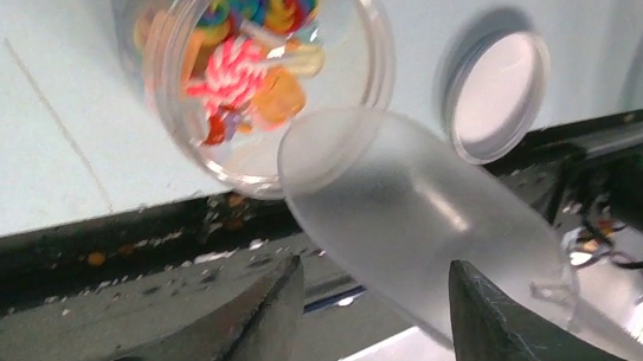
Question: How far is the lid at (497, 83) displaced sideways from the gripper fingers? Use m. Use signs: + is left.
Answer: -0.078

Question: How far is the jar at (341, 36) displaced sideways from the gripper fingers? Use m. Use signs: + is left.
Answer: 0.016

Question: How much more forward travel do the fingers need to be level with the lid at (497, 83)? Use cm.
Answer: 18.8

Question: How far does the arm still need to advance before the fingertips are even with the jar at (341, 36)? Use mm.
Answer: 134

